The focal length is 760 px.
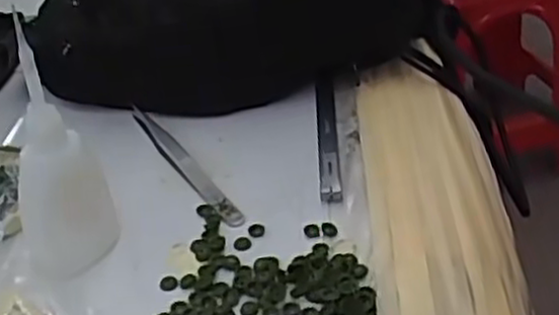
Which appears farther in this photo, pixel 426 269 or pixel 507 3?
pixel 507 3

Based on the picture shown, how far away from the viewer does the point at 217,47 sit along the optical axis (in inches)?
18.11

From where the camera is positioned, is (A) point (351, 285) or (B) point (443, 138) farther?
(B) point (443, 138)

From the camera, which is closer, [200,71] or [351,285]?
[351,285]

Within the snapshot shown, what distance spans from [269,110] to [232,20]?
0.200 ft

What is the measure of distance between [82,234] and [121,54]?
14.1cm

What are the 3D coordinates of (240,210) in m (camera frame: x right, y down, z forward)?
(-0.020, 0.027, 0.390)

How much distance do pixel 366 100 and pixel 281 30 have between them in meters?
0.067

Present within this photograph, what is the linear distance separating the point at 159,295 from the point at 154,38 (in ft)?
0.568

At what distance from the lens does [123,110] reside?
48.2 cm

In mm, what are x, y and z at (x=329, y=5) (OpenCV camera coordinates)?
(31, -94, 468)

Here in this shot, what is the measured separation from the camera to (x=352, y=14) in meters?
0.479

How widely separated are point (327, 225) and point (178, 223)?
74 mm

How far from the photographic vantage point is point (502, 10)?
59.34 inches

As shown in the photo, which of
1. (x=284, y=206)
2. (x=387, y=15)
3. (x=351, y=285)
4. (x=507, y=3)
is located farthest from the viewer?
(x=507, y=3)

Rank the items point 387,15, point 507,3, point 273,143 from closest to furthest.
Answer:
1. point 273,143
2. point 387,15
3. point 507,3

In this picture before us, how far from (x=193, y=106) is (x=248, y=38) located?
0.054m

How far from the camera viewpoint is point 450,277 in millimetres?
337

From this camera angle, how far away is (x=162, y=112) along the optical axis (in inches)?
18.64

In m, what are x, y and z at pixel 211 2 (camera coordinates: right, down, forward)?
(-0.041, -0.093, 0.452)

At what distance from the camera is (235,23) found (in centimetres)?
45.6

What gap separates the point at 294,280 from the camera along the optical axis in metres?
0.342

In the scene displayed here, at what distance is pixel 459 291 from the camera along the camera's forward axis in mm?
331
